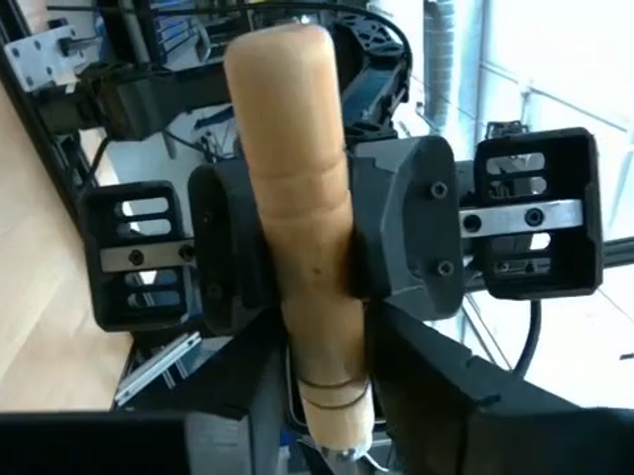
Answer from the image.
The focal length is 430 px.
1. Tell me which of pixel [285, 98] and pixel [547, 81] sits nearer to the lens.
pixel [285, 98]
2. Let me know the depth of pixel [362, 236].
approximately 87 mm
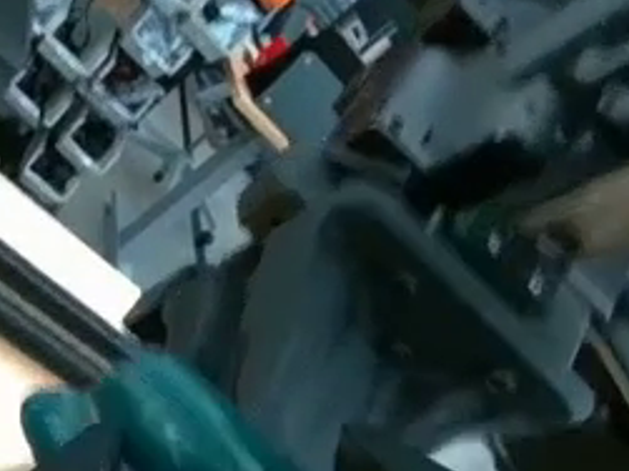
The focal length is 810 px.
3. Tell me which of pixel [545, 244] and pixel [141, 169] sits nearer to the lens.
pixel [545, 244]
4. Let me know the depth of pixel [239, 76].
approximately 2188 mm
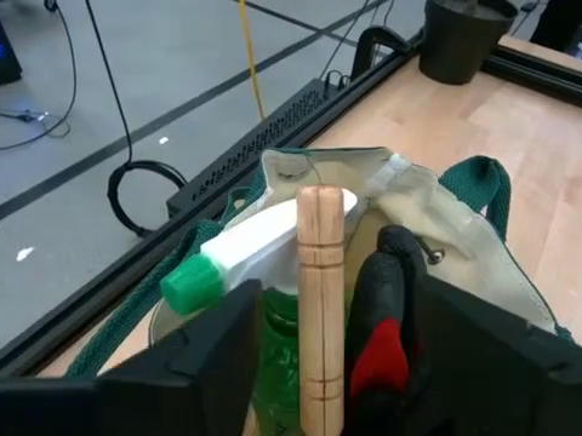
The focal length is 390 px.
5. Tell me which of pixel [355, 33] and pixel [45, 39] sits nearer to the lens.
pixel [45, 39]
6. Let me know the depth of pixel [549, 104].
approximately 540 mm
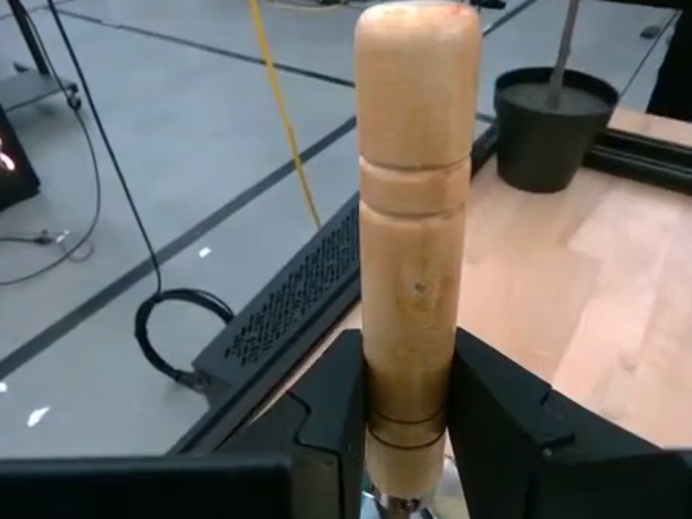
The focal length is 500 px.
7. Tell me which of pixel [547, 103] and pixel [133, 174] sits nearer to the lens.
pixel [547, 103]
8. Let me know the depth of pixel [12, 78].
approximately 2682 mm
